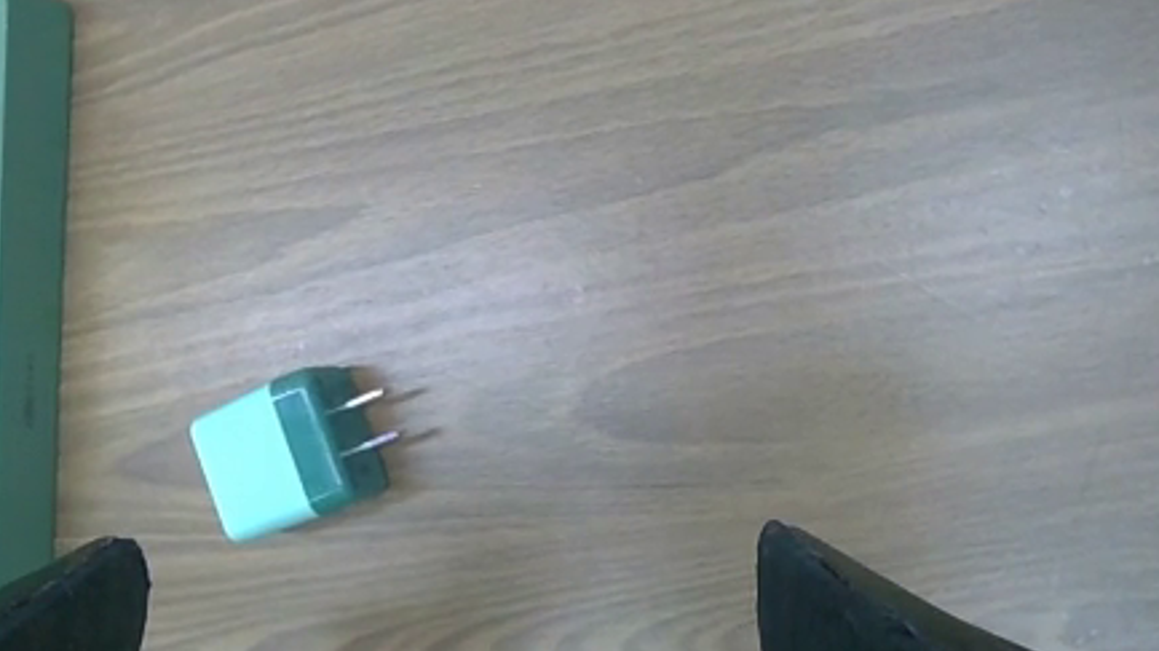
Q1. In a horizontally flipped copy of this photo, which side would the teal USB charger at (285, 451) be on compared with the matte green power strip, right or left?
A1. left

Q2. Sliding the teal USB charger straight sideways in the image until it meets the matte green power strip, which direction would it travel: right or left?
A2. left

Q3. If pixel rows were numbered from the bottom of the photo upward, which of the teal USB charger or the matte green power strip would sit on a higher-numbered row?
A3. the matte green power strip

Q4. Taking image rows numbered from the top, is the row of the teal USB charger minus the row of the matte green power strip negative or positive?
A4. positive

